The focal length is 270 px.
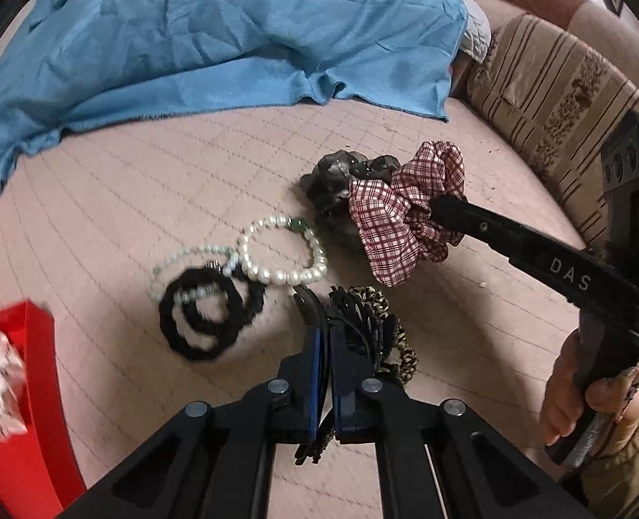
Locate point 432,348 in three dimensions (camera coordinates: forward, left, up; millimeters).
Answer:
(173, -83, -65)

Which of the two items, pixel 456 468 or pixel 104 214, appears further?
pixel 104 214

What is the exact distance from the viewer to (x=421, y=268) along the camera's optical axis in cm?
20.9

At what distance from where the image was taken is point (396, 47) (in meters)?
0.340

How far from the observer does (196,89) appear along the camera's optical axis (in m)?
0.268

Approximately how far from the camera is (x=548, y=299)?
0.719 feet

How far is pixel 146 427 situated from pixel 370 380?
140mm

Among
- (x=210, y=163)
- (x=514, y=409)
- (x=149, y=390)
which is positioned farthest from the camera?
(x=210, y=163)

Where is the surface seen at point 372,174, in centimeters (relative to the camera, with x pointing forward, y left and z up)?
(18.8, -3.9, 6.3)

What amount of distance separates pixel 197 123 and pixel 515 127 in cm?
58.9

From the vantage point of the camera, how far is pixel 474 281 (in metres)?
0.213

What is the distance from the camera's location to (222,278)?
15.1cm

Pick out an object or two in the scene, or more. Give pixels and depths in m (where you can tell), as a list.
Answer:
- dark sheer scrunchie (341, 182): 0.184 m
- striped cushion (556, 92)
- smaller bead bracelet (190, 256)
- leopard-print hair tie (396, 342)
- pearl bracelet (285, 252)

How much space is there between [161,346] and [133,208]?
12.2 cm

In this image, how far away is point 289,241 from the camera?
0.197 m

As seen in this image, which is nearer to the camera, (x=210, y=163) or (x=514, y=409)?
(x=514, y=409)

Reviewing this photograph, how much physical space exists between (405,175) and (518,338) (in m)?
0.188

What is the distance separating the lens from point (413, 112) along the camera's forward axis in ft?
1.171
